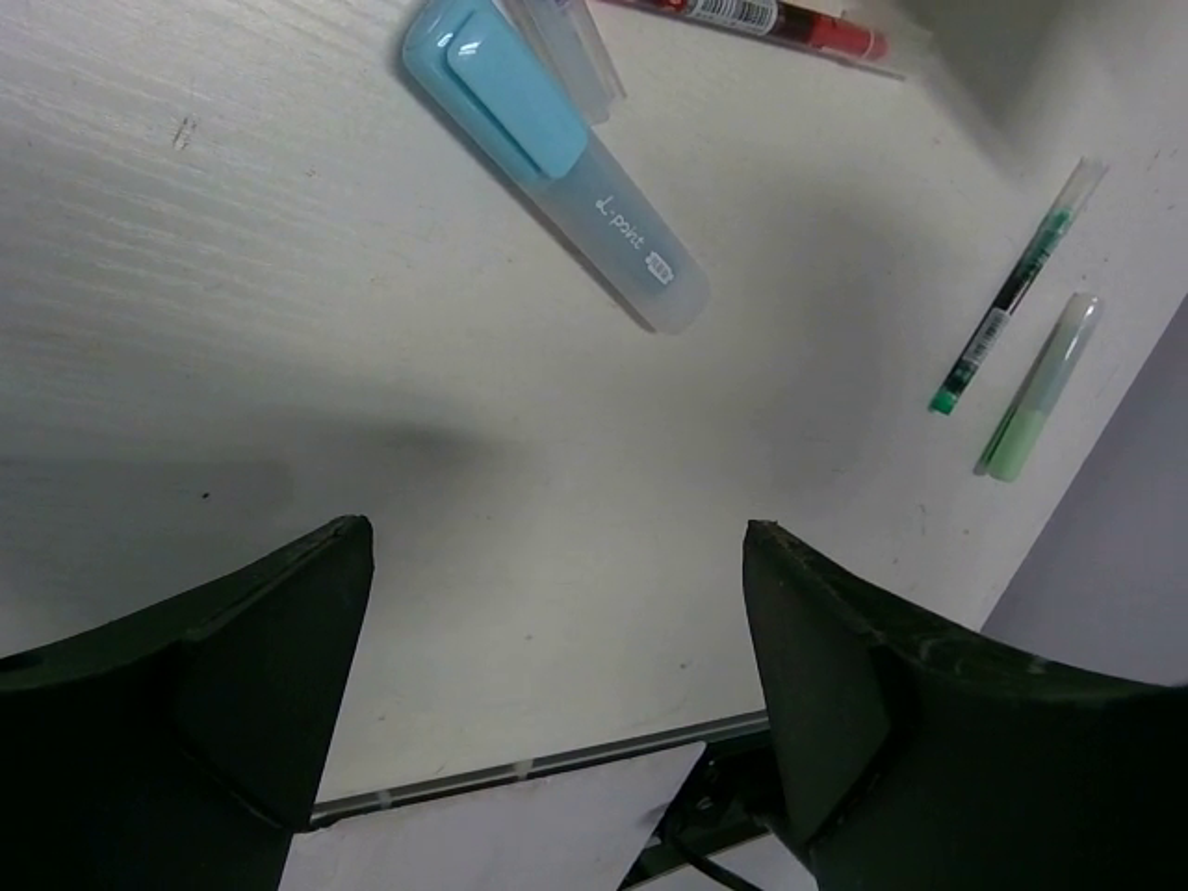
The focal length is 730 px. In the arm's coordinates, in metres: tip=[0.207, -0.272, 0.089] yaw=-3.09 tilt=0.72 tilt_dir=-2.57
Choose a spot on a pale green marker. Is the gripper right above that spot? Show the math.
Pale green marker: at (1008, 450)
Where the gripper would land: (398, 400)
Gap right in the image: about 0.366 m
Gap up in the image: about -0.138 m
Image right, in the arm's axes = (cos(yaw), sin(yaw)) = (cos(-3.09), sin(-3.09)) = (-0.999, -0.052)
Image up, in the arm's axes = (-sin(yaw), cos(yaw)) = (0.052, -0.999)
Move = gap right * image right + gap up * image up = 0.366 * (-0.999, -0.052) + (-0.138) * (0.052, -0.999) = (-0.373, 0.119) m
New position = tip + move = (0.207, -0.272) + (-0.373, 0.119) = (-0.166, -0.153) m
Length of the move = sqrt((-0.373)^2 + 0.119^2) = 0.392 m
Lined up (within 0.02 m)? 0.392 >= 0.02, so no
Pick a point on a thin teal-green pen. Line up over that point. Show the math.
Thin teal-green pen: at (1070, 203)
Where the gripper would land: (398, 400)
Gap right in the image: about 0.348 m
Gap up in the image: about 0.009 m
Image right, in the arm's axes = (cos(yaw), sin(yaw)) = (cos(-3.09), sin(-3.09)) = (-0.999, -0.052)
Image up, in the arm's axes = (-sin(yaw), cos(yaw)) = (0.052, -0.999)
Move = gap right * image right + gap up * image up = 0.348 * (-0.999, -0.052) + 0.009 * (0.052, -0.999) = (-0.347, -0.027) m
New position = tip + move = (0.207, -0.272) + (-0.347, -0.027) = (-0.140, -0.299) m
Length of the move = sqrt((-0.347)^2 + (-0.027)^2) = 0.348 m
Lined up to begin with (within 0.02 m)? 0.348 >= 0.02, so no
